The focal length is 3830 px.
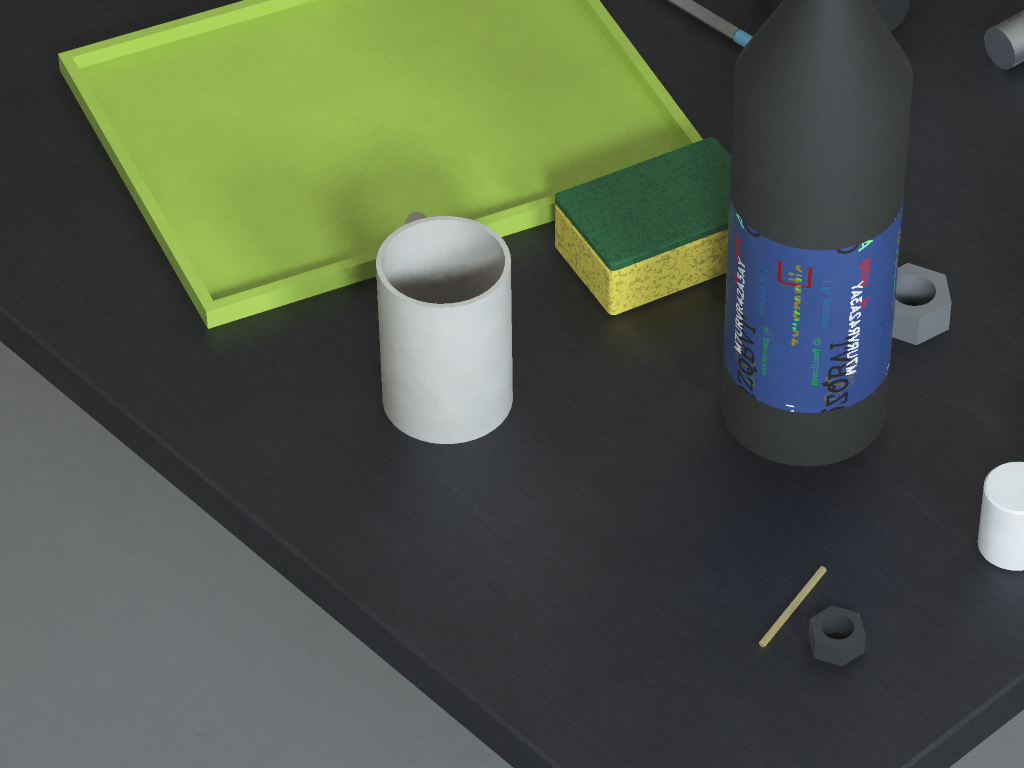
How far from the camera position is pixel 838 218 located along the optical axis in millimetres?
1897

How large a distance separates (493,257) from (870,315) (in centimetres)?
20.4

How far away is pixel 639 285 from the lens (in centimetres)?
209.5

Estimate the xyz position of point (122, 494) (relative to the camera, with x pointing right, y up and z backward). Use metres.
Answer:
(-0.335, -0.095, -3.297)

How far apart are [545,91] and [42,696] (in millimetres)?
1075

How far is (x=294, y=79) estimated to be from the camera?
7.365 feet

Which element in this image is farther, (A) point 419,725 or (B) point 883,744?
(A) point 419,725

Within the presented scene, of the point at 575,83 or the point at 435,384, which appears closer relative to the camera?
the point at 435,384

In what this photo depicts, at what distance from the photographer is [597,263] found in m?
2.09

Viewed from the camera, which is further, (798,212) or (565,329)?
(565,329)

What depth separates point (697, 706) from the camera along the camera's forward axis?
1.90 metres

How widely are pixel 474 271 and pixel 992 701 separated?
36.2 cm

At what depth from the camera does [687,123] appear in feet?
7.21

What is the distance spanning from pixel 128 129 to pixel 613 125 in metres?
0.28

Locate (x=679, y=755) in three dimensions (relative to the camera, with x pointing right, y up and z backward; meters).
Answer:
(0.082, -0.183, -1.881)

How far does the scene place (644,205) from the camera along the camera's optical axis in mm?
2108

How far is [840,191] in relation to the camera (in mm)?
1885
